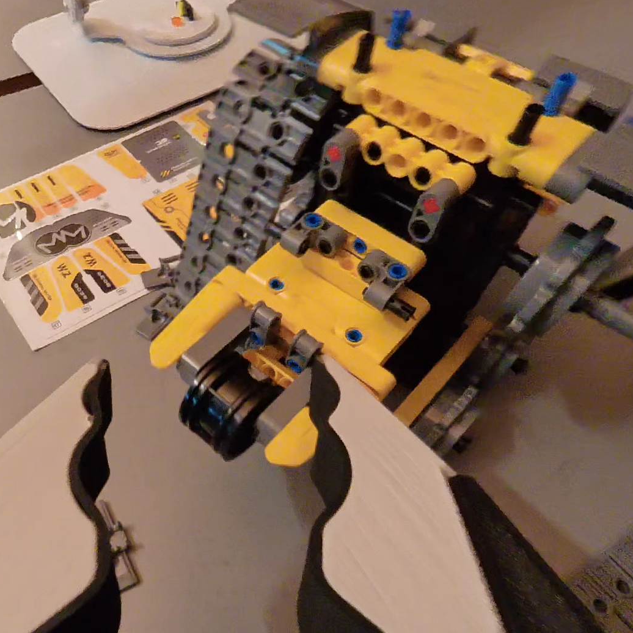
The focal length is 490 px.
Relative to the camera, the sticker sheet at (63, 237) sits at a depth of 27.6 centimeters.
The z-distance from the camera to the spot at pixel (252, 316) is 15.4 centimeters.
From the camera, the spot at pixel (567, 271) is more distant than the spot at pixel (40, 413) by 5.5 centimeters.
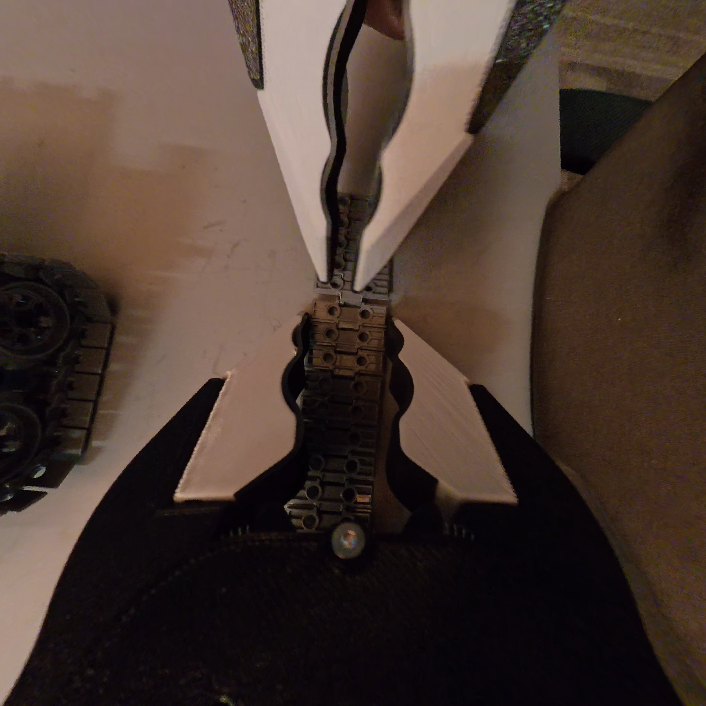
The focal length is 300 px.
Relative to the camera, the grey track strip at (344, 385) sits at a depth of 14.3 centimeters.
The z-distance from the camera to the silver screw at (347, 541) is 5.4 centimeters.
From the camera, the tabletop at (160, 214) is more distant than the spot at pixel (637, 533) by 4.1 centimeters.
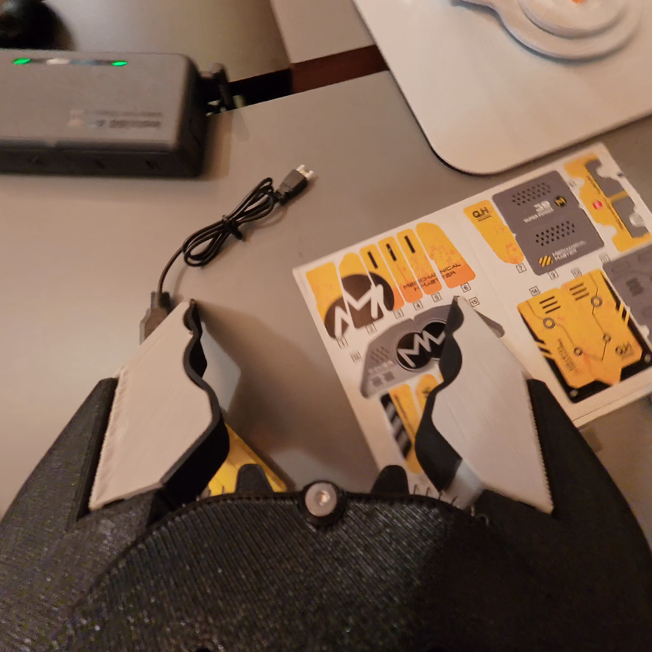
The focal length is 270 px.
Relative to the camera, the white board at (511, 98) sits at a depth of 15.8 centimeters.
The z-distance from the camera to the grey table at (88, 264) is 14.7 centimeters.
